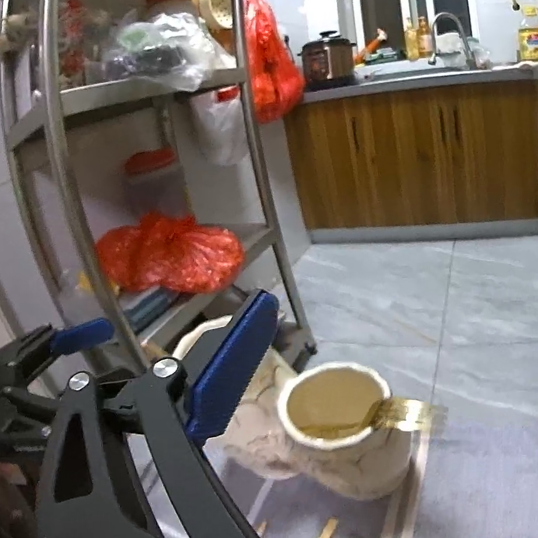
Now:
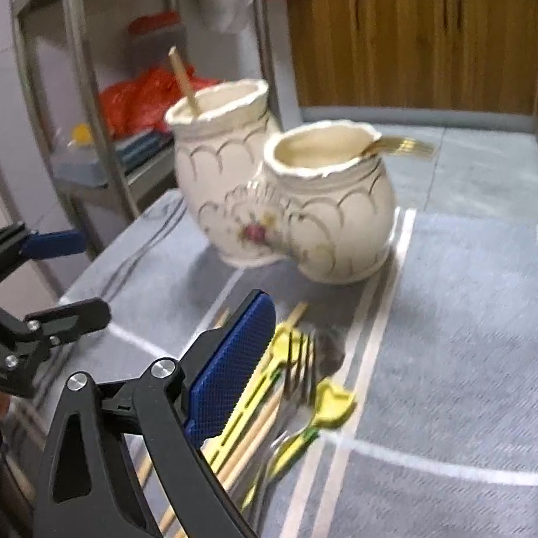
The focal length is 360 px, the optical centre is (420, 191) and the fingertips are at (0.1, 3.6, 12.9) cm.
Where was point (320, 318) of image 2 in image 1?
[351, 533]
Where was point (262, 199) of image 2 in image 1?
[283, 447]
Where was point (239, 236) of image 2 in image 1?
[266, 464]
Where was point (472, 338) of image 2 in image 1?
out of view
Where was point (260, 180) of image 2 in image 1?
[279, 432]
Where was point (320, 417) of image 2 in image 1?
out of view
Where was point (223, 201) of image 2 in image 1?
[246, 446]
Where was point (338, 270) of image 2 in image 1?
[363, 496]
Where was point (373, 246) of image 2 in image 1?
[393, 474]
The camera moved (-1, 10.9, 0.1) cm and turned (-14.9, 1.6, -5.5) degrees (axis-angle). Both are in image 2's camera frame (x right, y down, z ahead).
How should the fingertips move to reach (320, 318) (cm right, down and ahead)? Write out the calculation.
Same point in image 1: (351, 533)
Lens distortion: too large to triangulate
Estimated depth ≈ 22.8 cm
Right of the camera ≈ -6.9 cm
Down from the camera ≈ 8.7 cm
Offset = (right, down, depth) − fingertips = (-6.9, 8.7, 22.8) − (0.1, 3.6, 12.9) = (-7.0, 5.1, 9.9) cm
Would the fingertips close on that exact spot? no
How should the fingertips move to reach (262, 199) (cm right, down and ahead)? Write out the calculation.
Same point in image 1: (283, 447)
Lens distortion: too large to triangulate
Estimated depth ≈ 22.4 cm
Right of the camera ≈ -10.6 cm
Down from the camera ≈ 0.5 cm
Offset = (right, down, depth) − fingertips = (-10.6, 0.5, 22.4) − (0.1, 3.6, 12.9) = (-10.7, -3.1, 9.5) cm
Would the fingertips close on that exact spot? no
